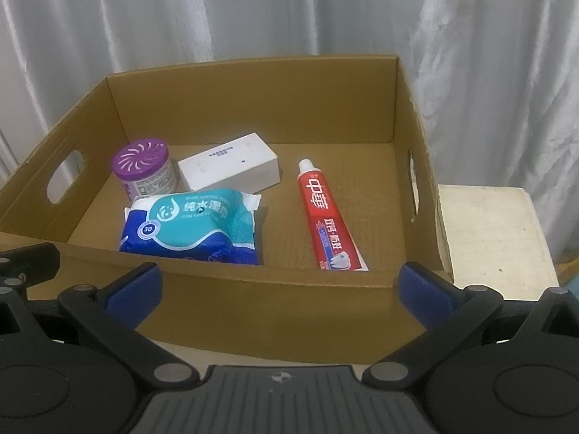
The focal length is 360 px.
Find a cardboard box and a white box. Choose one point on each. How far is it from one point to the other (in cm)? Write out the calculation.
Cardboard box: pixel (343, 112), depth ≈ 44.0 cm
White box: pixel (244, 164), depth ≈ 37.9 cm
Offset across the image ≈ 13.1 cm
Depth offset = 44.0 − 37.9 = 6.1 cm
Total distance = √(offset across the image² + depth offset²) = √(13.1² + 6.1²) = 14.5 cm
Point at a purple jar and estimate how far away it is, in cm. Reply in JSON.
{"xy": [142, 166], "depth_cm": 37.5}
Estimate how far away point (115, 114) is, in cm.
46.8
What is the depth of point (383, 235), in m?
0.341
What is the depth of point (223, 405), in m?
0.046
